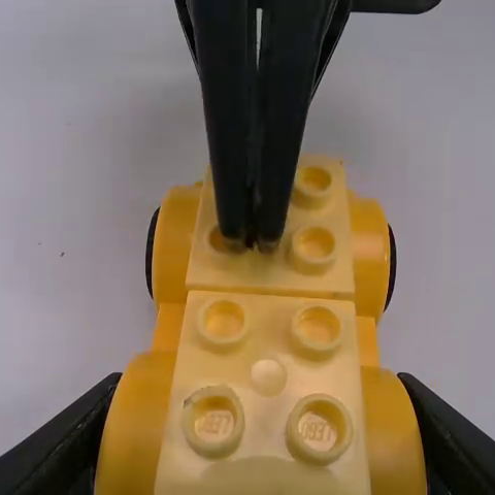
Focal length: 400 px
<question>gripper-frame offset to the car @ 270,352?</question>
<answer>Right 0.2 centimetres, then up 2.7 centimetres, then back 1.6 centimetres</answer>
